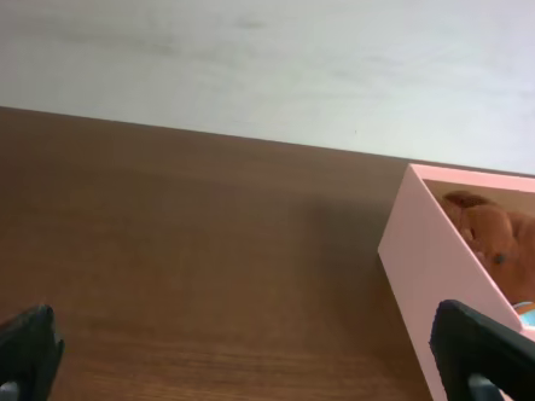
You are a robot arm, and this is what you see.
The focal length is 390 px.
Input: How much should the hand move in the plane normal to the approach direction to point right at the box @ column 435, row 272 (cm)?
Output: right: 13.7 cm; down: 11.5 cm
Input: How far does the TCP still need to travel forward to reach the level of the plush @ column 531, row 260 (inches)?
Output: 6.8 in
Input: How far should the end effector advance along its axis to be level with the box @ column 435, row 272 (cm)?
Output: 16.3 cm
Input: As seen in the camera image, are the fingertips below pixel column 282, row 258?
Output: yes
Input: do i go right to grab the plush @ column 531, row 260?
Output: yes
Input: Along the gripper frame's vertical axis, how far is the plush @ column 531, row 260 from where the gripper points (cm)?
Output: down: 11.2 cm
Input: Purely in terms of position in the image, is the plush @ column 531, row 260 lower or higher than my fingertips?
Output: higher
